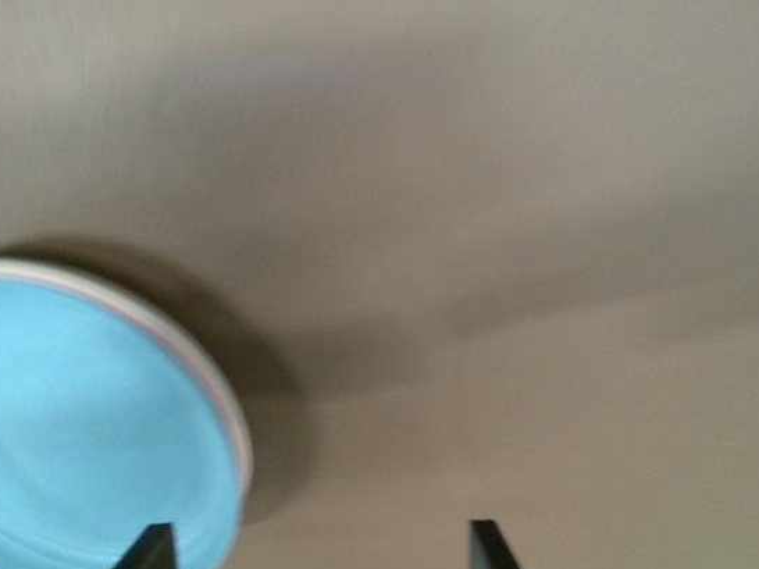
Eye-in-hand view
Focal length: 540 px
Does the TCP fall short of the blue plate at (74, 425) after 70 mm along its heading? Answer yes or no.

Yes

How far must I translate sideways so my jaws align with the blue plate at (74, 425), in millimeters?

left by 137

